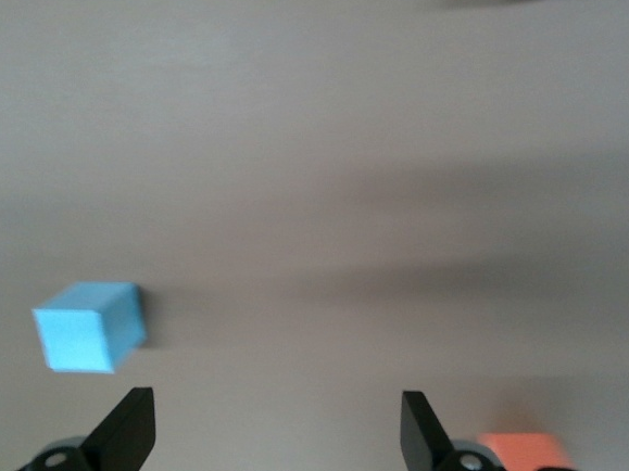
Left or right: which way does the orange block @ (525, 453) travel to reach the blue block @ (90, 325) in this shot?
Left

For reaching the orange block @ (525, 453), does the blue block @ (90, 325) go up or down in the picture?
Down

